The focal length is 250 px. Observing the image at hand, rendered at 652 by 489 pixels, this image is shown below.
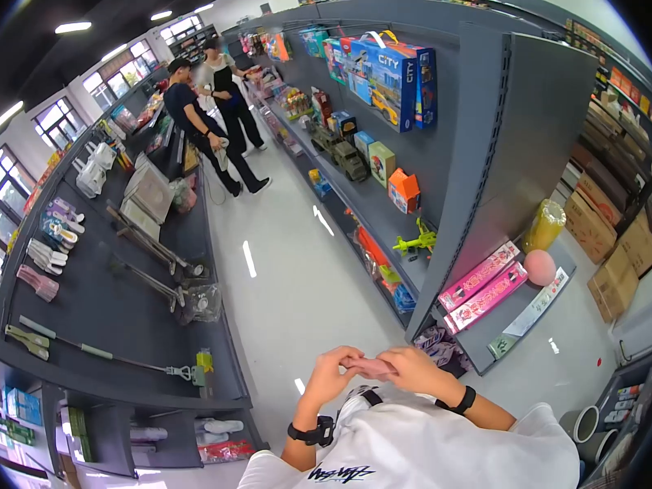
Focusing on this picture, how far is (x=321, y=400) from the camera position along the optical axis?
418 mm

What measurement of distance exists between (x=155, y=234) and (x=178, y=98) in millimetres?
1147

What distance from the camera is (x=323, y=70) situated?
1.382 metres

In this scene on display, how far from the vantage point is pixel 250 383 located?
1528 millimetres

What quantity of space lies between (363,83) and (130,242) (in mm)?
1773

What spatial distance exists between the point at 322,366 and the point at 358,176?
121.4 cm

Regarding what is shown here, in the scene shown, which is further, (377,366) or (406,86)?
(406,86)

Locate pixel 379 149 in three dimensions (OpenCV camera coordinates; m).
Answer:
(0.304, -0.534, 1.311)

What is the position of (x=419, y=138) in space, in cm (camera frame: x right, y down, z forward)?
(41.3, -46.7, 98.2)

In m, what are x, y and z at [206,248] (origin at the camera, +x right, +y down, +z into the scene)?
(-1.144, 0.030, 2.220)

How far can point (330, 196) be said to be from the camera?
2.048 metres

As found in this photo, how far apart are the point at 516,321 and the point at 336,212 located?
1538 mm

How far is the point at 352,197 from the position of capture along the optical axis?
1441 mm

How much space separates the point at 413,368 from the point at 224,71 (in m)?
3.072

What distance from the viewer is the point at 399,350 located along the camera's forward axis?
465 millimetres

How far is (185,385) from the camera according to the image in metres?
1.205

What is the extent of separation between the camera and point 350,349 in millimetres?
475

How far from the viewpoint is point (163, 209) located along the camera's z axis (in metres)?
1.957

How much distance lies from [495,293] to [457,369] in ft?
2.738
